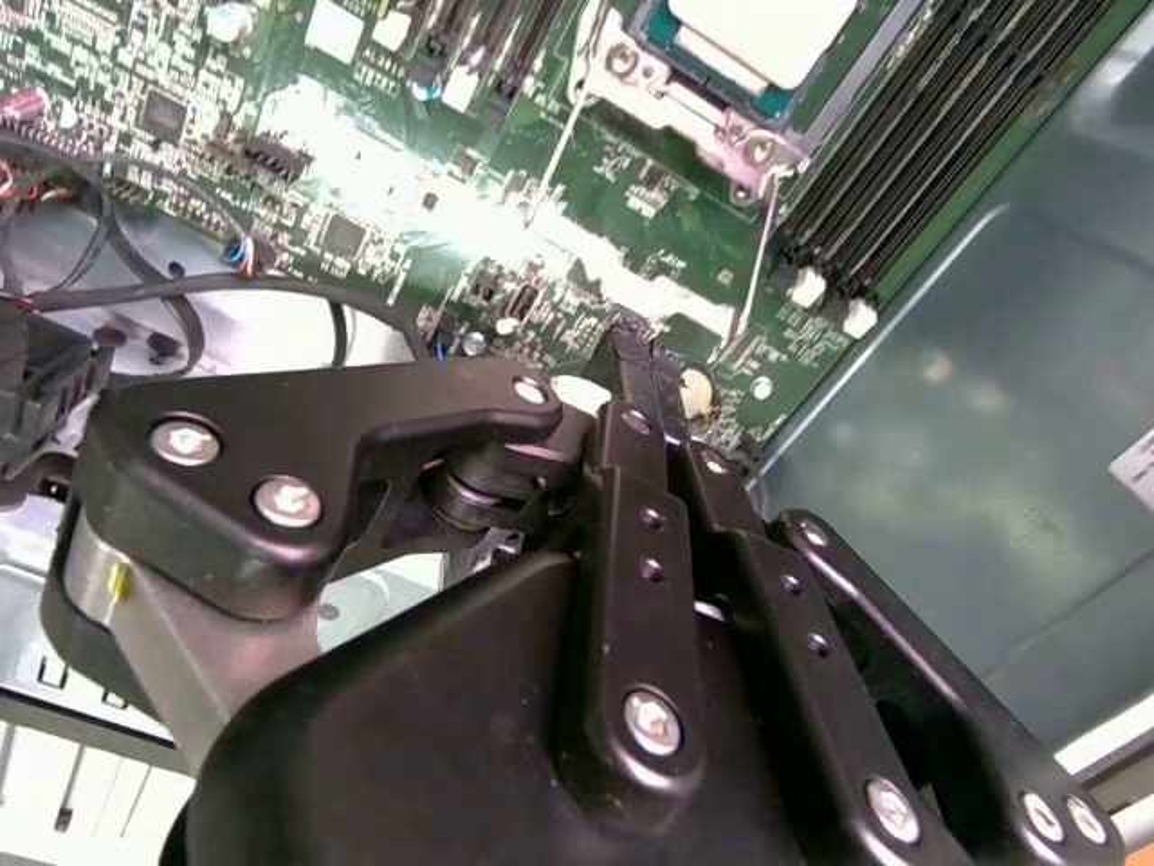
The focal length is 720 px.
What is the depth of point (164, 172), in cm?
21.4
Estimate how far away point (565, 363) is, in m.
0.25
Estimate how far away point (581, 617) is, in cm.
7.6
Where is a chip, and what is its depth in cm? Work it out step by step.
Pixel: (163, 118)
Opposite edges: (157, 139), (169, 98)
Size in pixels = sqrt((169 - 157)**2 + (139 - 98)**2) = 43 px
Actual size ~ 1.2 cm
Distance = focal length * actual size / size in pixels = 720 * 1.2 / 43 = 20.1 cm
